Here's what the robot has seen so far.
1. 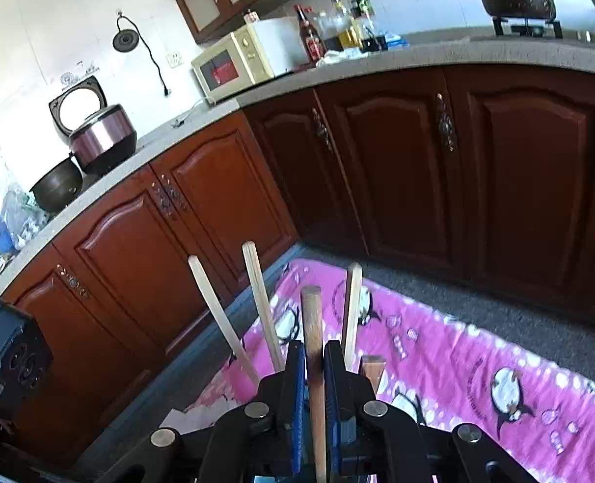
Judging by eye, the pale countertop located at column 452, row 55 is 49.8 cm from the camera.
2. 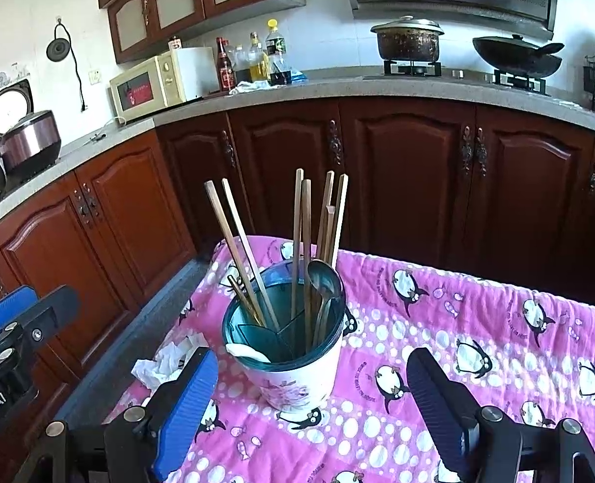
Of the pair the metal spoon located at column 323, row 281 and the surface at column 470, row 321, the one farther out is the surface at column 470, row 321.
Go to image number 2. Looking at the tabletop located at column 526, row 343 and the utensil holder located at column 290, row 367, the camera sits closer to the utensil holder.
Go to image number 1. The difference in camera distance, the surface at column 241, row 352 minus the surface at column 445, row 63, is -33.7 cm.
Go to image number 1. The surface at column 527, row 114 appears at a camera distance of 46.6 cm.
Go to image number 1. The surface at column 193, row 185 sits 105.4 cm from the camera.
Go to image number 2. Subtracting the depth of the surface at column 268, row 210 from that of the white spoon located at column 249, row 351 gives -91.9 cm.
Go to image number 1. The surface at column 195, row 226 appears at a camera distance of 108.7 cm.
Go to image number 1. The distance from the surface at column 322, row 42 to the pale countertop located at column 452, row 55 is 66.9 cm.
